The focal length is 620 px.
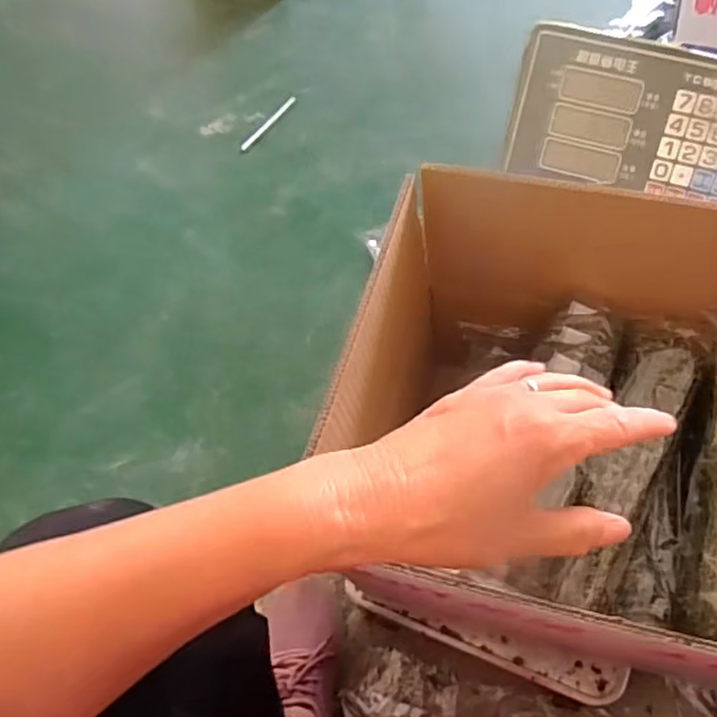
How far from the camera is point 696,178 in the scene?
521 mm

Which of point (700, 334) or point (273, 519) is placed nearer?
point (273, 519)

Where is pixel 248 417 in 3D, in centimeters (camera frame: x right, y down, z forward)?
(-14.8, 8.7, 91.3)

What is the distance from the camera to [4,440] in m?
0.963

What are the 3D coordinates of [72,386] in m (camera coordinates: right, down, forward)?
(-0.419, 0.047, 1.006)

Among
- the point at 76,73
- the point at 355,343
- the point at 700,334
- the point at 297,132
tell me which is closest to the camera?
the point at 355,343

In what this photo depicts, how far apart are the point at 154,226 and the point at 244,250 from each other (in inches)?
6.28

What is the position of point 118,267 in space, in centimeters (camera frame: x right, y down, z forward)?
(-37.0, -14.0, 106.2)

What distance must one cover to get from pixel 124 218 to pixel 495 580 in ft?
2.993

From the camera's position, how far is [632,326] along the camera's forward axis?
0.554 meters

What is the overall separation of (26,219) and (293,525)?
1.085m

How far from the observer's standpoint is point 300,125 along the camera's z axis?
1.140 m

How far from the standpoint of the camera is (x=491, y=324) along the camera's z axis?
625 mm

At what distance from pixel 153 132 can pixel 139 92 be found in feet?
0.424

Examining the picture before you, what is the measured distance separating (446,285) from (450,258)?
28mm

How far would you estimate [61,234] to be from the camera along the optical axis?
3.648 ft

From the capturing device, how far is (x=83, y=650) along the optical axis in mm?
236

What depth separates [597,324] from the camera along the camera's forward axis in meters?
0.519

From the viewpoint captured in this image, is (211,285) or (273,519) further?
(211,285)

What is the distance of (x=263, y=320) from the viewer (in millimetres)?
979

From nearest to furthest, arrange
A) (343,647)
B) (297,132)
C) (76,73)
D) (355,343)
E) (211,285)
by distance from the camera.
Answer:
(355,343)
(343,647)
(211,285)
(297,132)
(76,73)

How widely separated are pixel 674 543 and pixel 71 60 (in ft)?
4.601

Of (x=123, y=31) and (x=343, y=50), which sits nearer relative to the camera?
(x=343, y=50)
